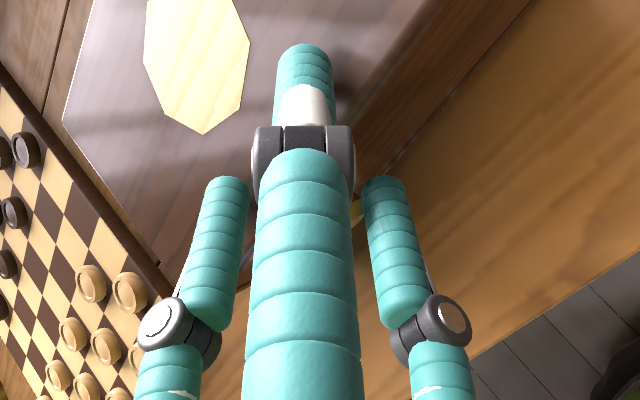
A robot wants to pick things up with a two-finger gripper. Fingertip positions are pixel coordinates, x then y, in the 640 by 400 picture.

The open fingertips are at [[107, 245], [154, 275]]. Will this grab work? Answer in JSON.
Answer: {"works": false, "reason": "misses"}

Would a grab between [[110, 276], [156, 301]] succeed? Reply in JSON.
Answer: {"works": true}

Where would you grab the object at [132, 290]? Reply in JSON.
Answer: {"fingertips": [[119, 258], [146, 323]]}

